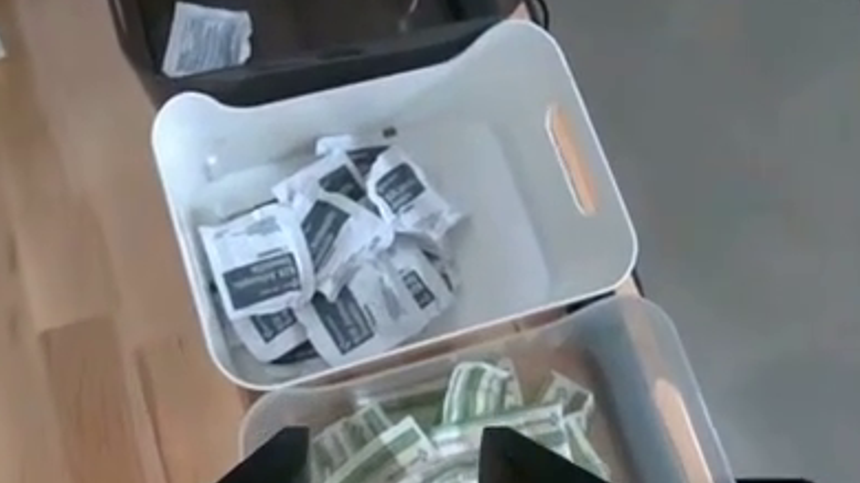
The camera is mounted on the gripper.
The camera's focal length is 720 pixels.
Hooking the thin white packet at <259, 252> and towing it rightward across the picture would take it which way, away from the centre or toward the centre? toward the centre
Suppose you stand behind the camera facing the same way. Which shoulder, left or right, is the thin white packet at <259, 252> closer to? left
